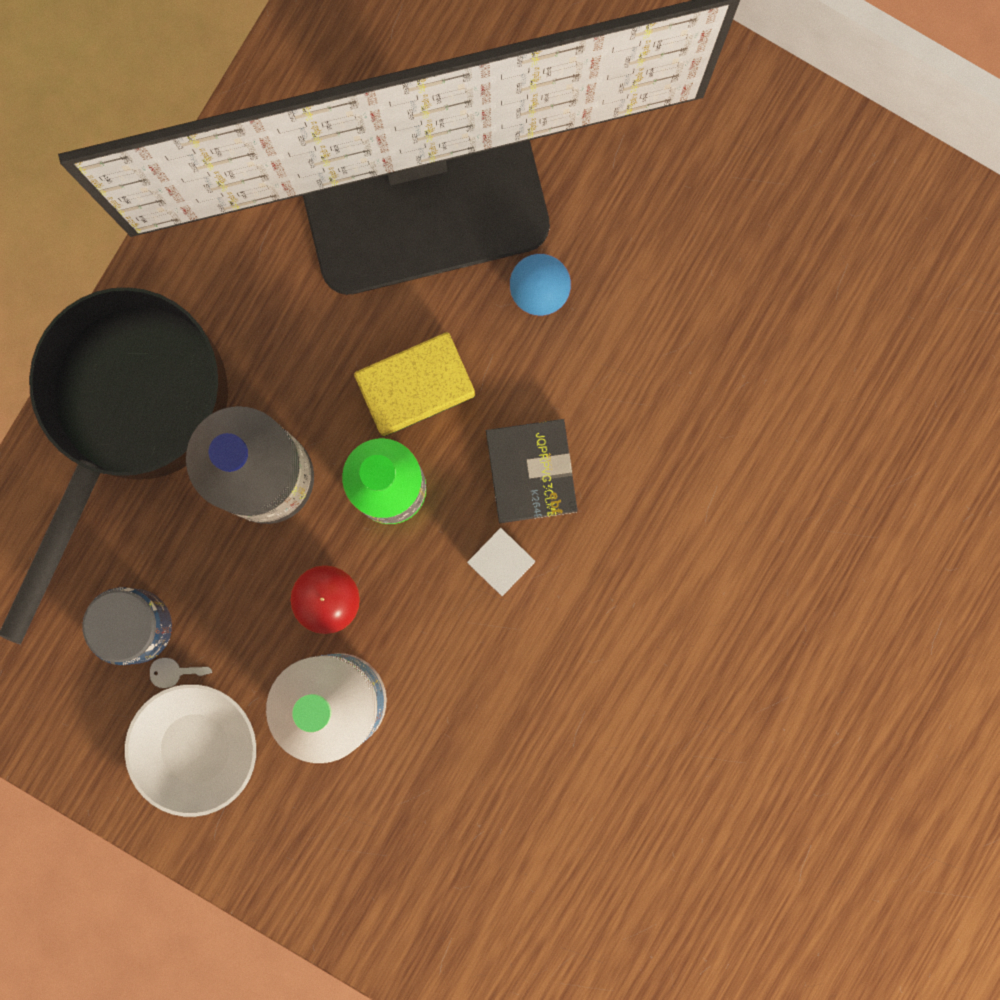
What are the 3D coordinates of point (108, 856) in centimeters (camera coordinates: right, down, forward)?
(-52.0, 47.4, 303.9)

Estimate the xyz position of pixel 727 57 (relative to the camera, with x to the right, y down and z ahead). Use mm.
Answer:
(215, -419, 2164)

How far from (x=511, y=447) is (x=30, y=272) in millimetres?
1188

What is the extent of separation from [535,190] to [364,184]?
0.161 metres

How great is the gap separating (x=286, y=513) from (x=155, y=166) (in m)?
0.400

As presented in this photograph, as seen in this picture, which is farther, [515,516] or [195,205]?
[515,516]

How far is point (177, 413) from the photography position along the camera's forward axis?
214.2 cm

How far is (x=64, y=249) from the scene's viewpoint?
308.4 centimetres

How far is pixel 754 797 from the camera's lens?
2.126 m

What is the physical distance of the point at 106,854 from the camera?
303.9 cm

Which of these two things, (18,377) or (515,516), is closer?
(515,516)

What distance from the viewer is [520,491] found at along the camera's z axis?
2115 mm

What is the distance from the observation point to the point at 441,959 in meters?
2.118

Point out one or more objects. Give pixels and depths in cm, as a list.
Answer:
- block [501, 562]: 209.4 cm
- pot [115, 406]: 214.3 cm

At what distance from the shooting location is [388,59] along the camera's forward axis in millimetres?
2164

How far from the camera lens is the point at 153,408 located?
214.3 cm

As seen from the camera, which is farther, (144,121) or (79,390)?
(144,121)

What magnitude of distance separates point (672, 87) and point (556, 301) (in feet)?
0.781
